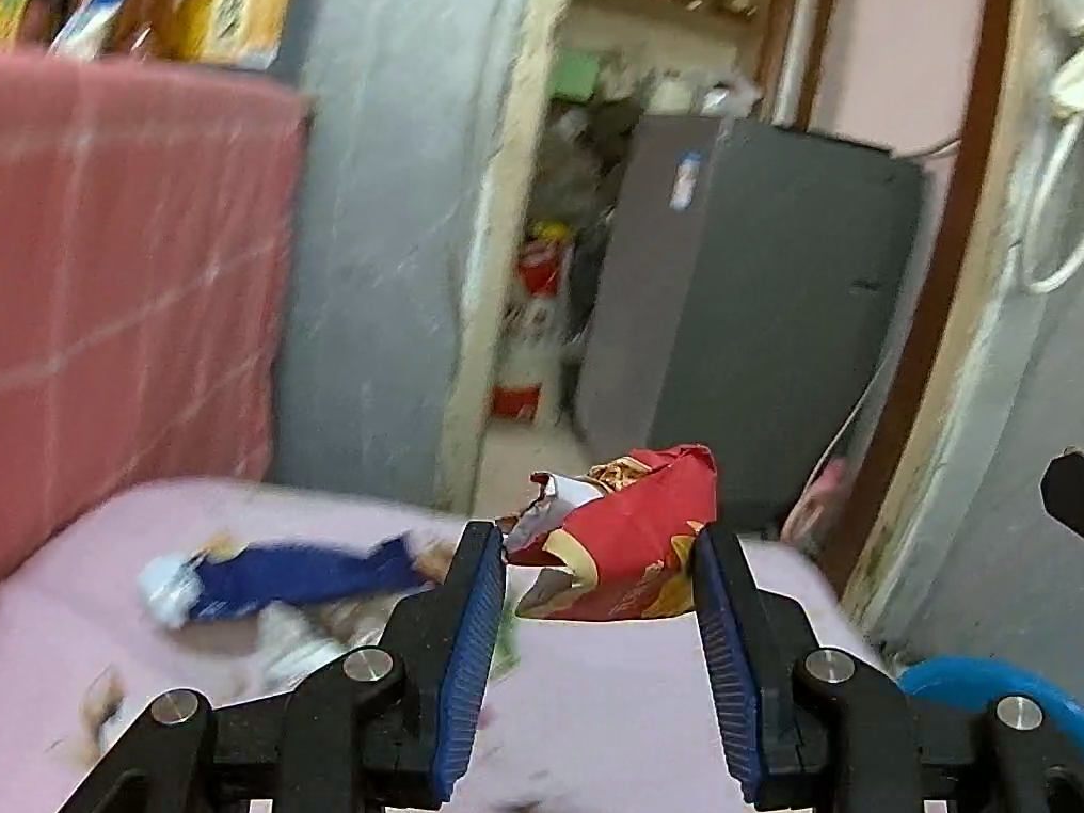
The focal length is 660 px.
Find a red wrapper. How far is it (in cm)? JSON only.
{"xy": [616, 557], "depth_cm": 11.0}
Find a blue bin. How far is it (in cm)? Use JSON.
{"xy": [965, 682], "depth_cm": 44.4}
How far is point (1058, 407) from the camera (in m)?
0.813
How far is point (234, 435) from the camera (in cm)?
54.7
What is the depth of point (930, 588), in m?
1.026
